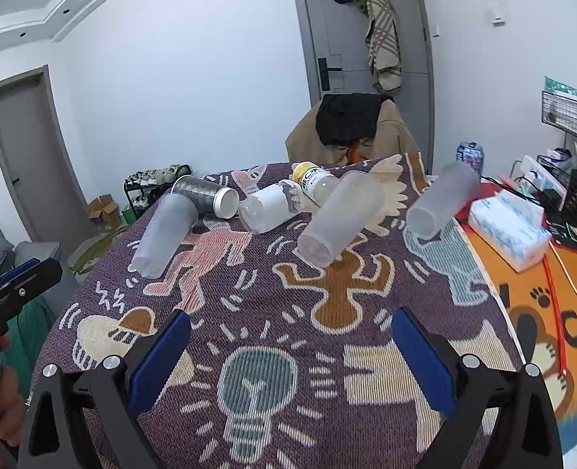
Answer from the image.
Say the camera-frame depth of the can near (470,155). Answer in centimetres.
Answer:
40.1 cm.
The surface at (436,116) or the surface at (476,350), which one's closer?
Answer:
The surface at (476,350).
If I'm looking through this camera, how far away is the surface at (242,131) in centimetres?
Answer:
176.2 cm.
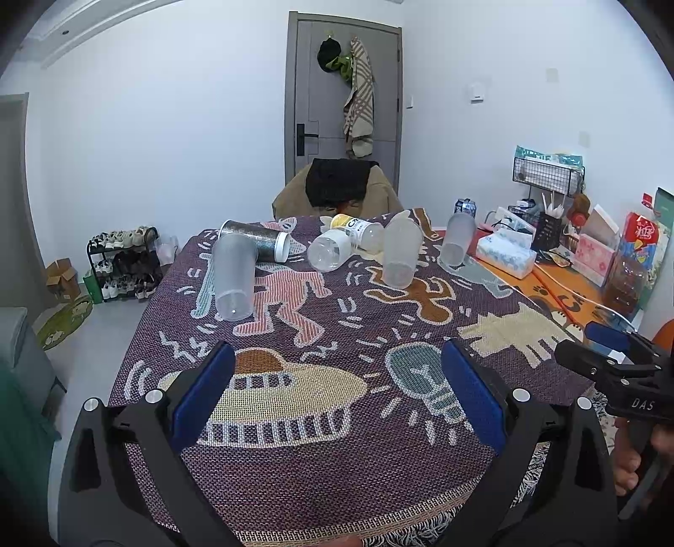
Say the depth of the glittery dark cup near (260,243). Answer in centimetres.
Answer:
48.6 cm.
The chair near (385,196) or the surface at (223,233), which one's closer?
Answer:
The surface at (223,233).
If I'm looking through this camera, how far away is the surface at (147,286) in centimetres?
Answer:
155.1 cm.
